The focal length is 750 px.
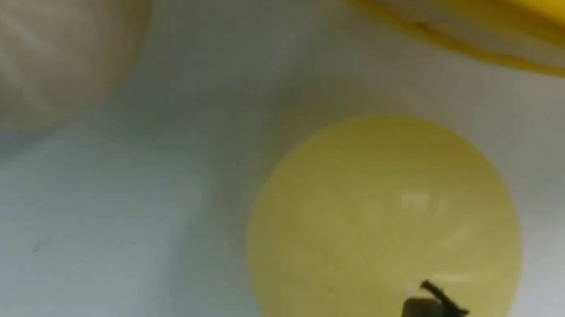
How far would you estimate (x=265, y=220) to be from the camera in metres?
0.155

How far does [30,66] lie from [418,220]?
77 mm

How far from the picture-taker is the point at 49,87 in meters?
0.127

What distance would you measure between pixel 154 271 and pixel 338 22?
0.226 feet

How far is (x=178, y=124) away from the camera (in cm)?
16.3

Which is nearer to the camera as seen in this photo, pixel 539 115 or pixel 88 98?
pixel 88 98

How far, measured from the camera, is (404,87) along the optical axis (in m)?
0.167

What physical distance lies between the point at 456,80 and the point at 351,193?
4.1cm

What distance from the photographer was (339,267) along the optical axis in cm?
14.3

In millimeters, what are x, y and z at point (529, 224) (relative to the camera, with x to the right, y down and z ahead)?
(56, 15, 174)

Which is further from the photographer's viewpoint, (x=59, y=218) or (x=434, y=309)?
(x=59, y=218)

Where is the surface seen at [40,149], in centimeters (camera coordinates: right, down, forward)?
(-5.3, -0.2, 16.1)

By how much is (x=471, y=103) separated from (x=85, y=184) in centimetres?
8.8

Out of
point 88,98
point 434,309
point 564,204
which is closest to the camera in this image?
point 434,309

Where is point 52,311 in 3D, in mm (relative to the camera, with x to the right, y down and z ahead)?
(-52, 35, 166)

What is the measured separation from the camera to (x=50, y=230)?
0.536 feet

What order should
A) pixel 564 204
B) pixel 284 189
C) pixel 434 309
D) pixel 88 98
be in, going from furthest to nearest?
1. pixel 564 204
2. pixel 284 189
3. pixel 88 98
4. pixel 434 309

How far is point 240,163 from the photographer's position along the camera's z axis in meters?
0.166

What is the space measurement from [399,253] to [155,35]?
0.226 feet

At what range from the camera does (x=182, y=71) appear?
16.2 centimetres

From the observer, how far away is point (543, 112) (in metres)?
0.171

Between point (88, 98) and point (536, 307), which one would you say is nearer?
point (88, 98)

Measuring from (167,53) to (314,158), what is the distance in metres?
0.040
